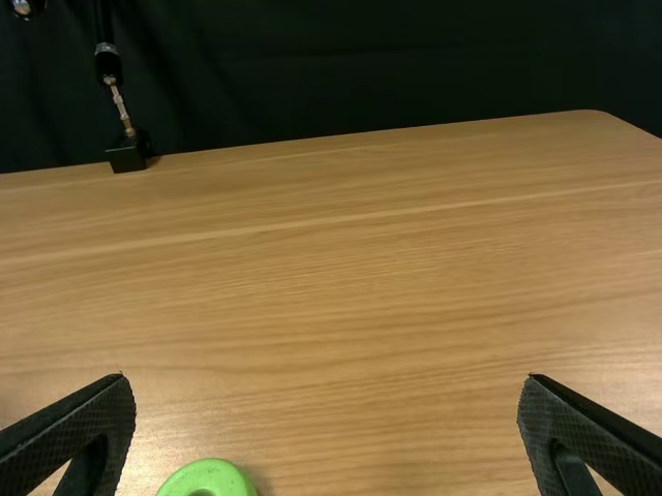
<question>Where along the depth axis is the spot at (446,119), counting from the camera in millimetres? Digits only.</question>
<answer>693</answer>
<question>What's the length of the vector from the spot at (46,305) to the spot at (551,68) in millimetres? Digits only.</question>
<answer>769</answer>
<question>How far from the camera would you say the spot at (227,458) is in millimetres? Digits only.</question>
<answer>228</answer>
